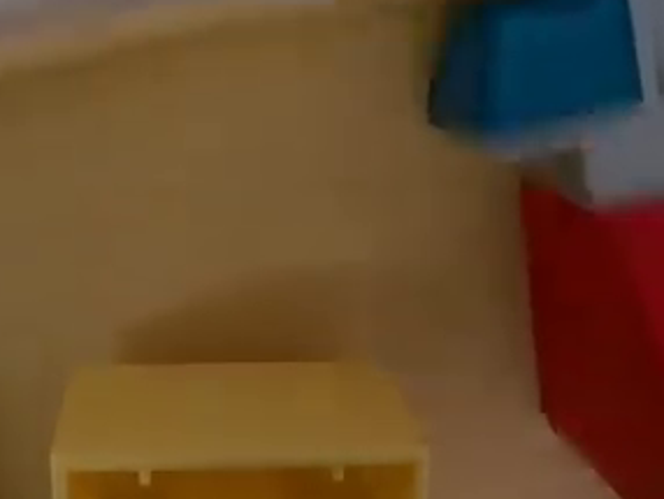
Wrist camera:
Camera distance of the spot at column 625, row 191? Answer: roughly 0.088m
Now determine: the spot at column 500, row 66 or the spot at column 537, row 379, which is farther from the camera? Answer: the spot at column 537, row 379
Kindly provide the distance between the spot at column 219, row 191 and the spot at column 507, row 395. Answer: roughly 0.042m
